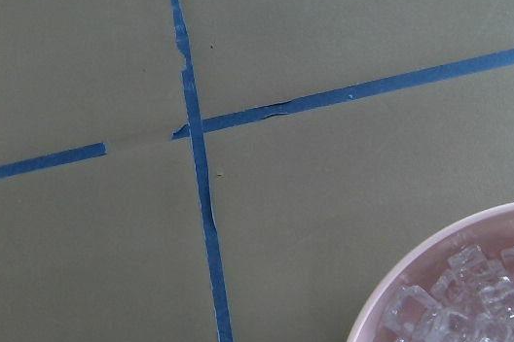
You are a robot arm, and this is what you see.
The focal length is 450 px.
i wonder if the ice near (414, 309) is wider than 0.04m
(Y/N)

N

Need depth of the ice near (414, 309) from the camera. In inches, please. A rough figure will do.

10in or so.

